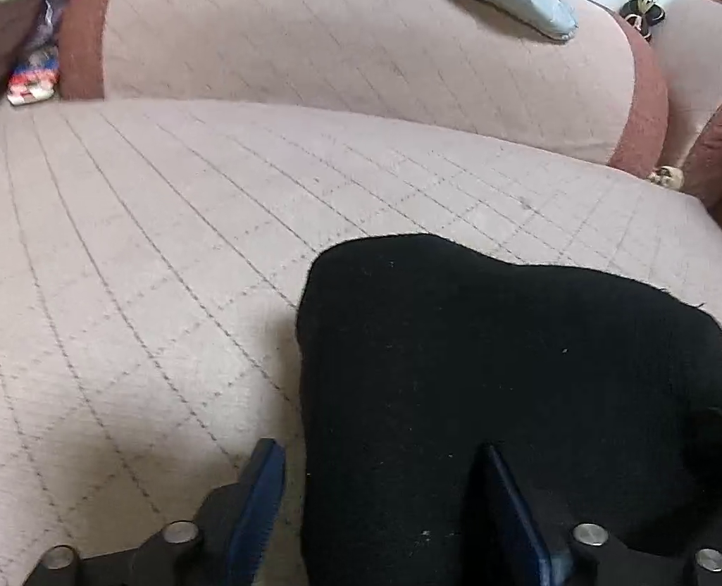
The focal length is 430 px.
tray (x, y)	no tray in this image
pixel of the pink quilted sofa seat	<69, 325>
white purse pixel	not in this picture
can see the pink back cushion	yep
